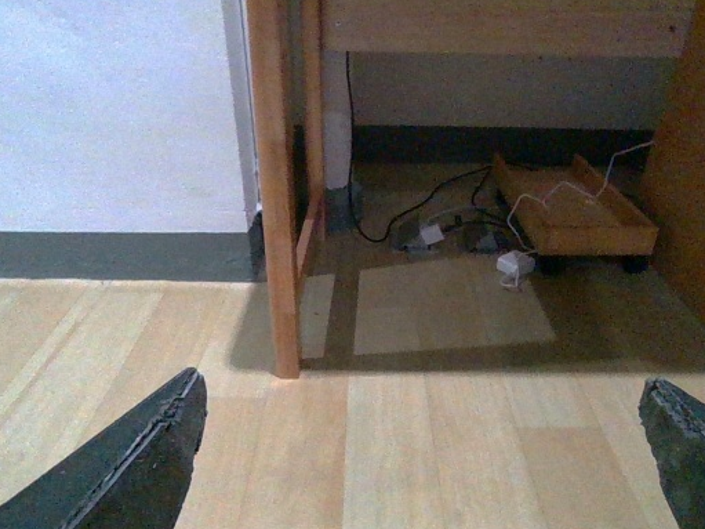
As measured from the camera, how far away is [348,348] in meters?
0.921

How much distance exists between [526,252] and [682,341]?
1.158 ft

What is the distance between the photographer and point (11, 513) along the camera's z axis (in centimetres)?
6.6

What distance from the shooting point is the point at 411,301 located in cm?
103.6

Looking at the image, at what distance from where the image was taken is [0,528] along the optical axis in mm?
64

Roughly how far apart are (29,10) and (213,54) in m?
0.280

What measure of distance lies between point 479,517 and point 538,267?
2.054ft

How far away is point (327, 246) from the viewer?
4.000 ft

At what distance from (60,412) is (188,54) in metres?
0.597

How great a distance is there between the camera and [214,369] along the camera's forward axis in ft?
2.893

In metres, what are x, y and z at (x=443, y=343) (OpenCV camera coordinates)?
(0.156, 0.134, 0.932)

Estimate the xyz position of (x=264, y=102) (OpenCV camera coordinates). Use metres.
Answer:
(-0.105, -0.193, 0.669)

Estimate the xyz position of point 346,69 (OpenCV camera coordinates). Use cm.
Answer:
(-1.0, -39.2, 112.0)

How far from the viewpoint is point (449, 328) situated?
96.9 cm

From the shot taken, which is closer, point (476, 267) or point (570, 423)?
point (570, 423)

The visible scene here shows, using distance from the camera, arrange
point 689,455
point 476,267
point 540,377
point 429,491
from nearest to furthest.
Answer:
point 689,455 < point 429,491 < point 540,377 < point 476,267

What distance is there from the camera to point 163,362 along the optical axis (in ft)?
2.998

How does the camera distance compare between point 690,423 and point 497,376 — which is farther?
point 497,376

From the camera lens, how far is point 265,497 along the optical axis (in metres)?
0.672

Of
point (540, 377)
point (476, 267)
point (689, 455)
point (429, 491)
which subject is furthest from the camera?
point (476, 267)

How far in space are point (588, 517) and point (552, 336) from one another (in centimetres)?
36.1

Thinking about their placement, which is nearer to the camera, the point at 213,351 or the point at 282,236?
the point at 282,236

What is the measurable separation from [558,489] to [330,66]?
2.796 ft
